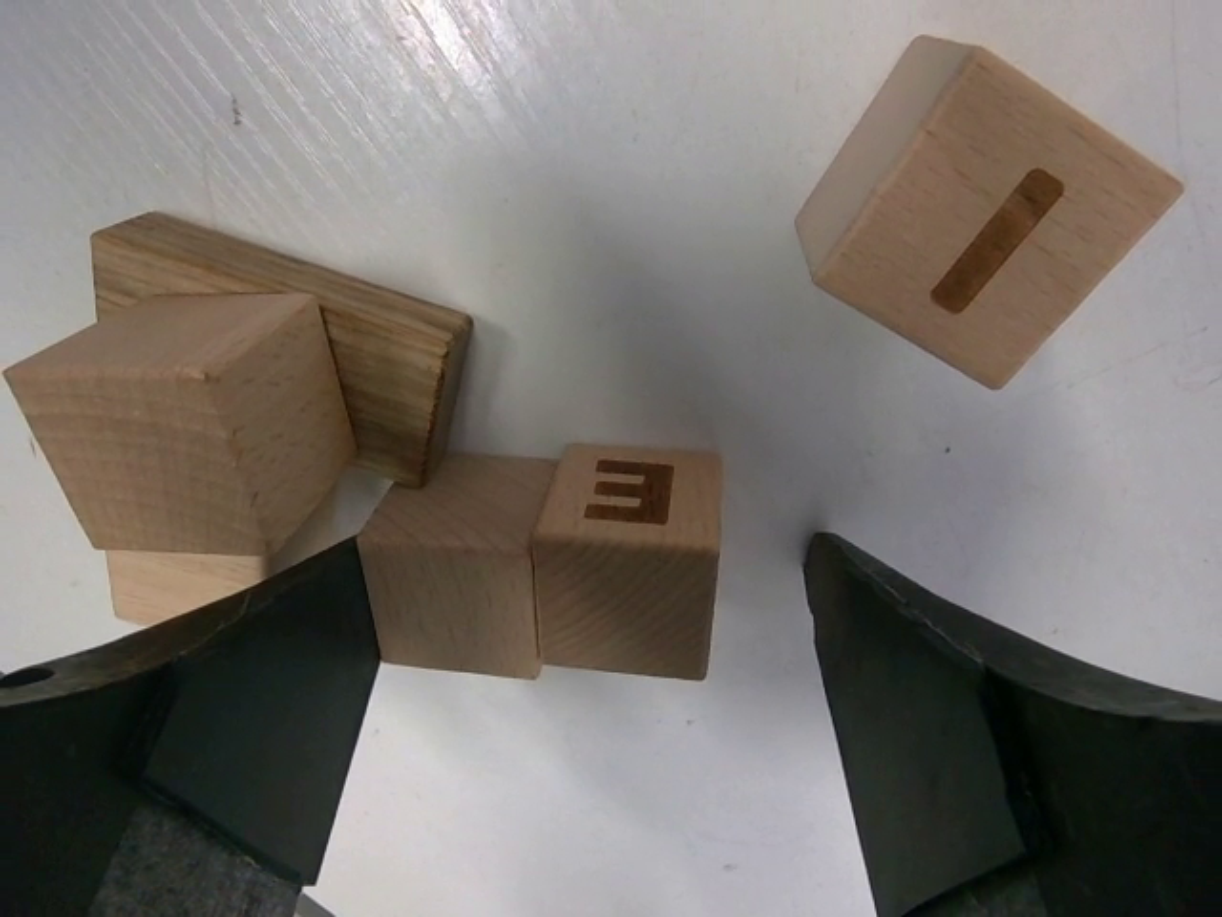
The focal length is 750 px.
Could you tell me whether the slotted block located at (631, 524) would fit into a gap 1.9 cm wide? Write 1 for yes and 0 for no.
0
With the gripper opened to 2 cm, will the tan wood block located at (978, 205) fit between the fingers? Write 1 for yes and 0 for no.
0
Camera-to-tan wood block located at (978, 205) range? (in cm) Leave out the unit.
8.6
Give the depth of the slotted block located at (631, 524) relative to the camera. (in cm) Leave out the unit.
12.3
